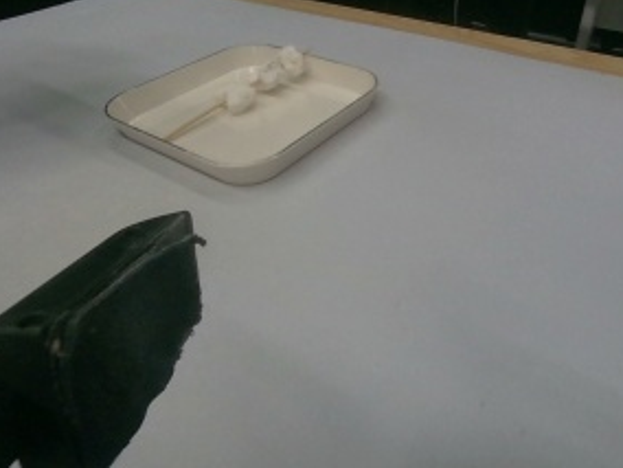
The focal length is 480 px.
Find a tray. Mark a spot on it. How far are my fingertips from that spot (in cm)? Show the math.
Where the fingertips would meet: at (418, 240), depth ≈ 11.2 cm
Tray: at (246, 170), depth ≈ 26.5 cm
Ahead = object depth - fingertip depth = 26.5 - 11.2 = 15.3 cm
Right of the fingertips ≈ -8.3 cm
Down from the fingertips ≈ -2.8 cm
Total distance = √(ahead² + right² + down²) = √(15.3² + (-8.3)² + (-2.8)²) = 17.6 cm
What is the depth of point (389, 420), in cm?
17.1
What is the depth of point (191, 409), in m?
0.17
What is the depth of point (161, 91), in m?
0.35
